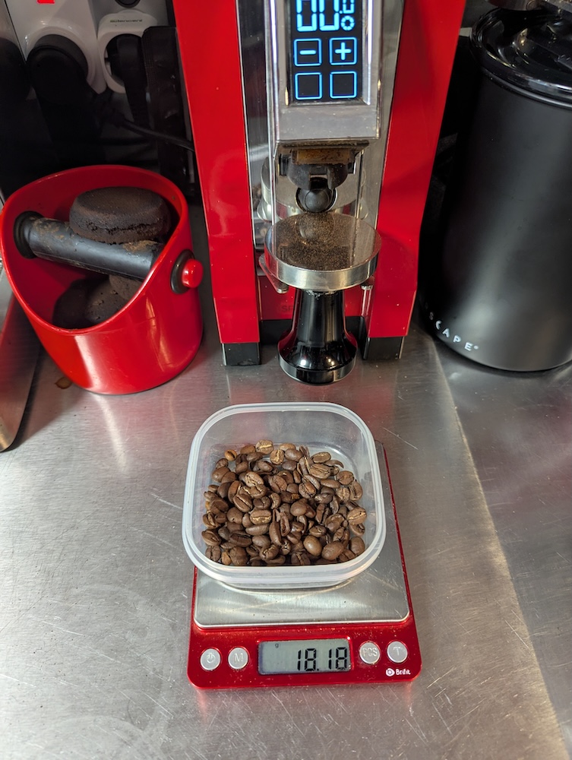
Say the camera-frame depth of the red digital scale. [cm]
36.8cm.
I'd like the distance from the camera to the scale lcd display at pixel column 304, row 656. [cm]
35.9cm.
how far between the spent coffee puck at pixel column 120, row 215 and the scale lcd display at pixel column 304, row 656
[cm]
23.8cm.
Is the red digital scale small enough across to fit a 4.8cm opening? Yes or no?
No.
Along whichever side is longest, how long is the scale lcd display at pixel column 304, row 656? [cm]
4.1cm.
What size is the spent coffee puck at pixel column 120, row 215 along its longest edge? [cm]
5.3cm.
